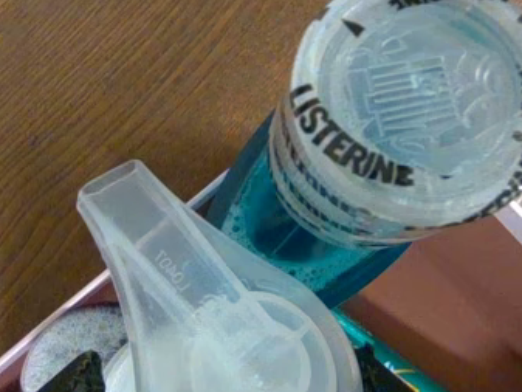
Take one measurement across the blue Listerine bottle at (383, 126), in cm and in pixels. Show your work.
Actual size ≈ 2.8 cm
Edge pixels: (294, 64), (499, 207)
Apparent size = √((499 - 294)² + (207 - 64)²) = 250 px
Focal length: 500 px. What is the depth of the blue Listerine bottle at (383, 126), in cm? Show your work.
Depth = focal length × actual size / apparent size = 500 × 2.8 / 250 = 5.6 cm
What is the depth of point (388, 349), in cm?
20.7
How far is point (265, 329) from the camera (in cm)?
8.0
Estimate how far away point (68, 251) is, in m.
0.233
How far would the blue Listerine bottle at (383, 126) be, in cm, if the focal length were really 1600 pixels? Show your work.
Depth = focal length × actual size / apparent size = 1600 × 2.8 / 250 = 17.9 cm
